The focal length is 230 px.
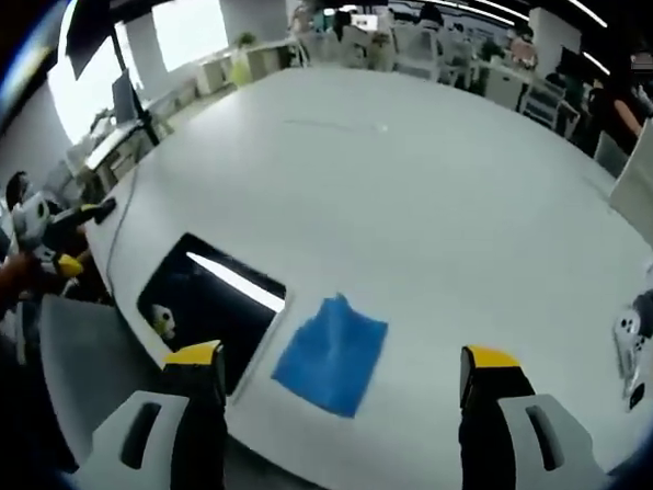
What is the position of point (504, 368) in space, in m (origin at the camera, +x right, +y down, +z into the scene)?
(0.073, 0.052, 0.064)

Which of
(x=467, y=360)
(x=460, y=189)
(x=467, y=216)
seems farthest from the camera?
(x=460, y=189)

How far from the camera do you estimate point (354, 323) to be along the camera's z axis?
233 millimetres

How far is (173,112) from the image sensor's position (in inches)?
108.71

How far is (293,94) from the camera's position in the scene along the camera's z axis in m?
0.668

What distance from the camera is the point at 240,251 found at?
0.313 meters

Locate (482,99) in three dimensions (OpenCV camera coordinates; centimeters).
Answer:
(62.9, -59.3, 63.6)

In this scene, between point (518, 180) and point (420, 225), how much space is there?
1.000ft

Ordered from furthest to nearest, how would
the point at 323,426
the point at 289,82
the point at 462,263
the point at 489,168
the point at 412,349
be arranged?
the point at 289,82 > the point at 489,168 > the point at 462,263 > the point at 412,349 > the point at 323,426

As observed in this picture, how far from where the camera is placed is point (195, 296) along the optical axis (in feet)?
0.899

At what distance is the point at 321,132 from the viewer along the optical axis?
0.479m

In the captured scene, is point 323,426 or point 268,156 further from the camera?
point 268,156

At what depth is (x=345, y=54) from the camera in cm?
160.0

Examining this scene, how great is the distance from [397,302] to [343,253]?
3.61 inches

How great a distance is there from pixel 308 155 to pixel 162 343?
16.25 inches

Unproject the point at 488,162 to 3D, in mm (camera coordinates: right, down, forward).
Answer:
(349, -179, 389)

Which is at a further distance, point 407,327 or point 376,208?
point 376,208

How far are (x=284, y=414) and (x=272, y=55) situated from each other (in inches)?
171.06

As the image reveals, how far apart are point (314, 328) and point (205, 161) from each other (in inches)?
18.24

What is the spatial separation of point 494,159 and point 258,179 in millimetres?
512

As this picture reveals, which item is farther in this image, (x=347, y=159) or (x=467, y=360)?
(x=347, y=159)

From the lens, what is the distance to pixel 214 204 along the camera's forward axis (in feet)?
1.238

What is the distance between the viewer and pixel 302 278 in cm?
28.1
